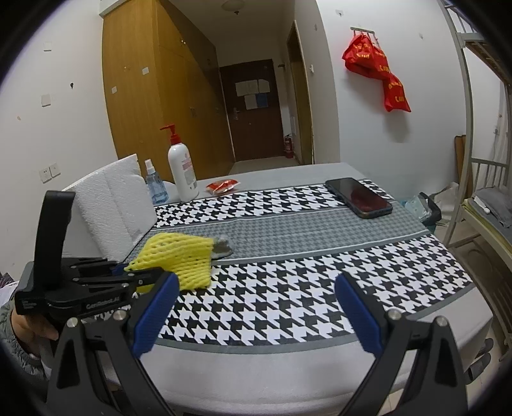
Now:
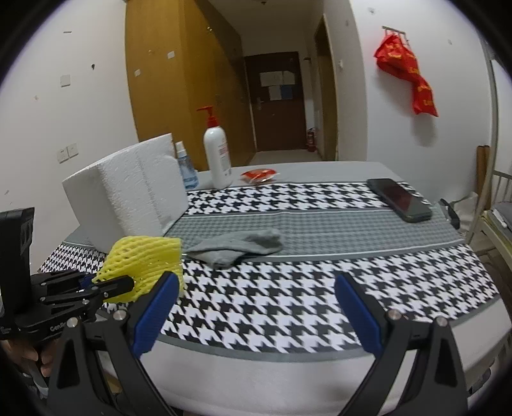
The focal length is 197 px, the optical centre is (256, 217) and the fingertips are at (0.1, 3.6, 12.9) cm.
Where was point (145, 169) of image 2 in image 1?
[113, 188]
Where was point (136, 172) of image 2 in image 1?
[105, 192]
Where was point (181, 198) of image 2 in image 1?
[149, 212]
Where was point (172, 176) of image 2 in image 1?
[138, 193]
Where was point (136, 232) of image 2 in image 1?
[107, 245]
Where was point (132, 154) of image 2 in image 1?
[100, 175]
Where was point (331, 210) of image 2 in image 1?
[284, 214]
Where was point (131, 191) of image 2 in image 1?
[101, 208]
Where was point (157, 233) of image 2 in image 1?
[128, 245]
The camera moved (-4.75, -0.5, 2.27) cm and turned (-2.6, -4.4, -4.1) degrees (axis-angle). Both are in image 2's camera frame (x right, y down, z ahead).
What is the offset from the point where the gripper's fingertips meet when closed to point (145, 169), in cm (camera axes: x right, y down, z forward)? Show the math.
Same point in image 1: (113, 188)
Lens distortion: too large to triangulate
Estimated depth ≈ 24.9 cm
Right of the camera ≈ -16.2 cm
Down from the camera ≈ -7.1 cm
Offset = (right, down, depth) - fingertips = (-16.2, -7.1, 24.9) - (0.1, 3.6, 12.9) = (-16.3, -10.7, 12.0) cm
Between the fingers? no
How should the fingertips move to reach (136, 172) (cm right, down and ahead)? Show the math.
Same point in image 1: (105, 192)
Lens distortion: too large to triangulate
Estimated depth ≈ 23.2 cm
Right of the camera ≈ -16.7 cm
Down from the camera ≈ -6.3 cm
Offset = (right, down, depth) - fingertips = (-16.7, -6.3, 23.2) - (0.1, 3.6, 12.9) = (-16.8, -9.9, 10.3) cm
Between the fingers? no
